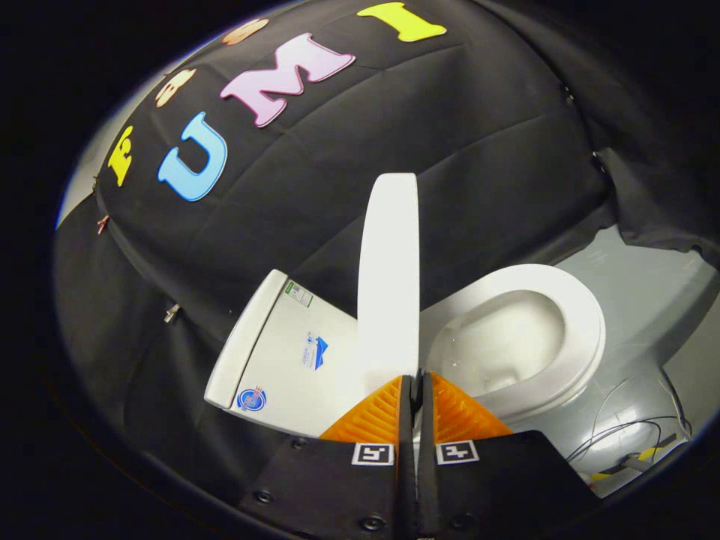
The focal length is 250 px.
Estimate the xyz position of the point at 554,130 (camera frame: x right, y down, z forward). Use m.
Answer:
(0.573, -0.539, 0.469)

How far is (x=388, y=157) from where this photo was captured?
62.3cm

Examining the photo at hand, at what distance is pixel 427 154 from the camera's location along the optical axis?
23.84 inches

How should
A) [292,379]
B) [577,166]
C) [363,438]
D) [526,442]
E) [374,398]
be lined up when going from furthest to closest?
1. [577,166]
2. [292,379]
3. [374,398]
4. [363,438]
5. [526,442]

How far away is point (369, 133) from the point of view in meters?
0.58

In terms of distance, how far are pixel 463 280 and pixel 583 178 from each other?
0.66 m

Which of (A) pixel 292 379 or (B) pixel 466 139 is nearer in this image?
(A) pixel 292 379

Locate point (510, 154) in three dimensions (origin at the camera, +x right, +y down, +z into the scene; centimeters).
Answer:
(42.5, -41.5, 56.0)

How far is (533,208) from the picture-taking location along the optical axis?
0.65 metres

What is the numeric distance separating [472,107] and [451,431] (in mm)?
783

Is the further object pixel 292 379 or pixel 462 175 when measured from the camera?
pixel 462 175

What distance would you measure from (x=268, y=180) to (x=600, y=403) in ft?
4.05

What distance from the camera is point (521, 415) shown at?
0.22m

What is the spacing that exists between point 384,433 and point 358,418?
17 mm

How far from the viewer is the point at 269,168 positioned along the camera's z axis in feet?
2.17

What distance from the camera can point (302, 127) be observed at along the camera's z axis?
58.1 cm

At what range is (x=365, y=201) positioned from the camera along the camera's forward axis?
2.324ft
